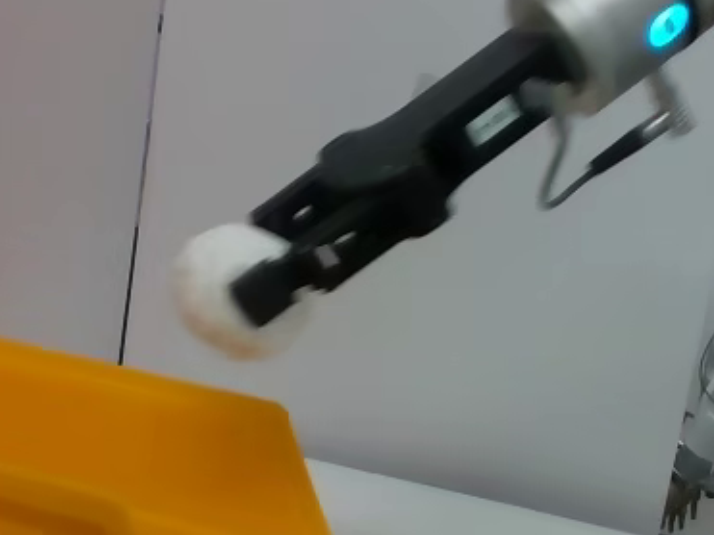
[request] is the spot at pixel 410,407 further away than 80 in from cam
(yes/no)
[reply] no
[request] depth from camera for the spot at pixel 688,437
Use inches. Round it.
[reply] 78 in or so.
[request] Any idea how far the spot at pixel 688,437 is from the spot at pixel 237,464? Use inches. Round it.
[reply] Estimated: 63 in.
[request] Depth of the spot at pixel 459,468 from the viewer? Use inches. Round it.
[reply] 32 in, roughly.
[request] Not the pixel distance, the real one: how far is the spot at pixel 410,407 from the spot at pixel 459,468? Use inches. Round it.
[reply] About 2 in.
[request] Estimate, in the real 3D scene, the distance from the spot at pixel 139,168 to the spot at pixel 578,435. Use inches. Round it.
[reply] Looks like 14 in.
